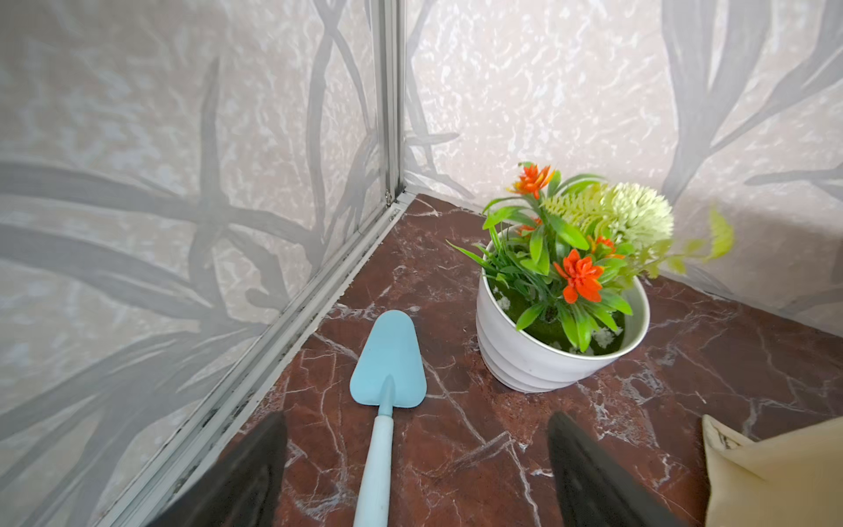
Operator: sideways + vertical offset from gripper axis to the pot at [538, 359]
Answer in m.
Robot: It's 0.086 metres to the right and 0.067 metres down.
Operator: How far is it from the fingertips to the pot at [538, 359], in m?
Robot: 0.147 metres, roughly.
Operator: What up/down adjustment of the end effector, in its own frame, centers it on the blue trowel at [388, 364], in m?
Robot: Move 0.130 metres down.
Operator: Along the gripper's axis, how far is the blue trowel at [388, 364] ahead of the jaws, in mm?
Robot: 157 millimetres along the approach axis.
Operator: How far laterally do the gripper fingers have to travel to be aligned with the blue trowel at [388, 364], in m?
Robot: Should be 0.031 metres to the left.
